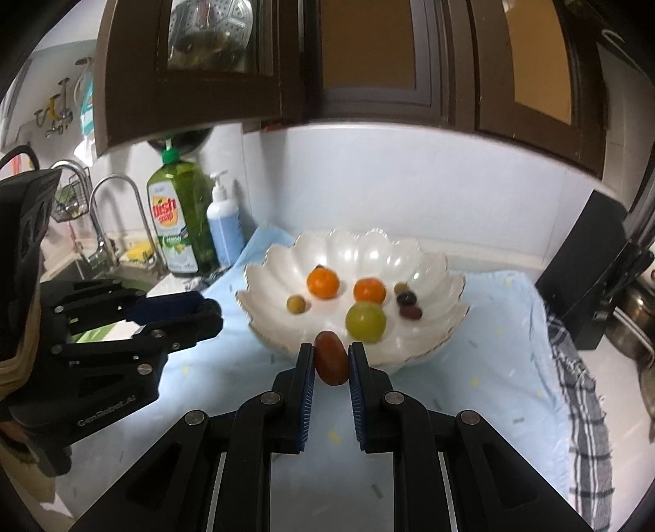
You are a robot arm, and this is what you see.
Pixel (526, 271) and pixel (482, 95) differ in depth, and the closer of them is pixel (482, 95).
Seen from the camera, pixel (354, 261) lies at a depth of 0.42 m.
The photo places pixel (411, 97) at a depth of 0.40 m.
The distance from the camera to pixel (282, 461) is 0.18 m.
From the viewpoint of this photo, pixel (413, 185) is 0.38 m away.
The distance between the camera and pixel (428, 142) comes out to 0.33 m.
